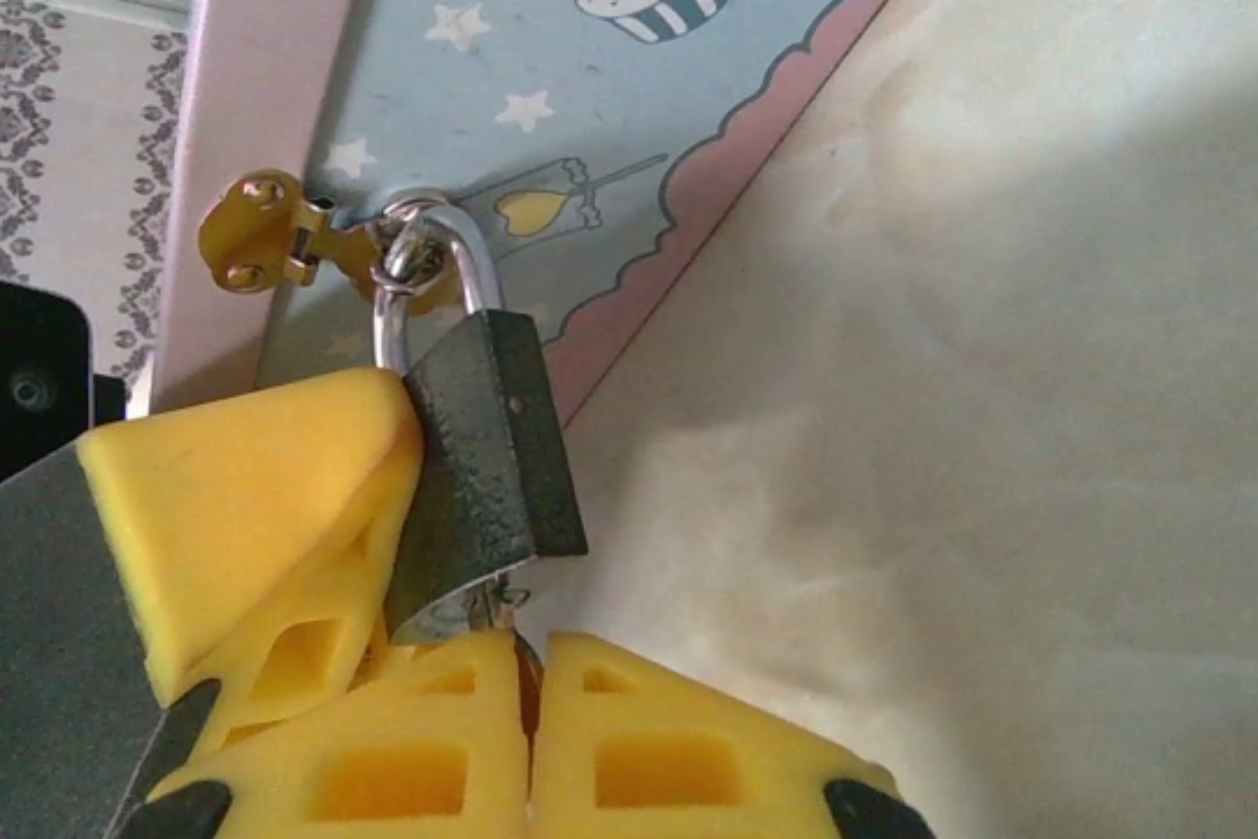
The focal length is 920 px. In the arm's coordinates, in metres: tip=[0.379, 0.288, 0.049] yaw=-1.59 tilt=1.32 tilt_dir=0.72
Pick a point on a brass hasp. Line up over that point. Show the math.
Brass hasp: pixel (270, 228)
Spot straight below the gripper: (818, 678)
Offset right in the image ≈ -0.015 m
Offset up in the image ≈ 0.055 m
Image right, in the arm's axes = (cos(yaw), sin(yaw)) = (cos(-1.59), sin(-1.59)) = (-0.019, -1.000)
Image up, in the arm's axes = (-sin(yaw), cos(yaw)) = (1.000, -0.019)
Move = offset right × image right + offset up × image up = -0.015 × (-0.019, -1.000) + 0.055 × (1.000, -0.019) = (0.055, 0.014) m
Goal = tip + move = (0.379, 0.288) + (0.055, 0.014) = (0.434, 0.302) m
Length of the move = √(0.055² + 0.014²) = 0.057 m
Already lined up (within 0.02 m)? 0.057 ≥ 0.02, so no
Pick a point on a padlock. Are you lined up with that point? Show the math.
Padlock: pixel (491, 456)
Spot straight below the gripper: (818, 678)
Offset right in the image ≈ 0.004 m
Offset up in the image ≈ 0.023 m
Image right, in the arm's axes = (cos(yaw), sin(yaw)) = (cos(-1.59), sin(-1.59)) = (-0.019, -1.000)
Image up, in the arm's axes = (-sin(yaw), cos(yaw)) = (1.000, -0.019)
Move = offset right × image right + offset up × image up = 0.004 × (-0.019, -1.000) + 0.023 × (1.000, -0.019) = (0.023, -0.004) m
Goal = tip + move = (0.379, 0.288) + (0.023, -0.004) = (0.402, 0.284) m
Length of the move = √(0.023² + (-0.004)²) = 0.023 m
Lined up (within 0.02 m)? 0.023 ≥ 0.02, so no
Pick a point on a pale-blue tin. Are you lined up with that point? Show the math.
Pale-blue tin: pixel (701, 49)
Spot straight below the gripper: (818, 678)
Offset right in the image ≈ 0.018 m, after correcting for the viewing angle (in raw pixels, the point is left of the landing spot)
Offset up in the image ≈ 0.070 m
Image right, in the arm's axes = (cos(yaw), sin(yaw)) = (cos(-1.59), sin(-1.59)) = (-0.019, -1.000)
Image up, in the arm's axes = (-sin(yaw), cos(yaw)) = (1.000, -0.019)
Move = offset right × image right + offset up × image up = 0.018 × (-0.019, -1.000) + 0.070 × (1.000, -0.019) = (0.070, -0.019) m
Goal = tip + move = (0.379, 0.288) + (0.070, -0.019) = (0.449, 0.269) m
Length of the move = √(0.070² + (-0.019)²) = 0.073 m
Lined up (within 0.02 m)? 0.073 ≥ 0.02, so no
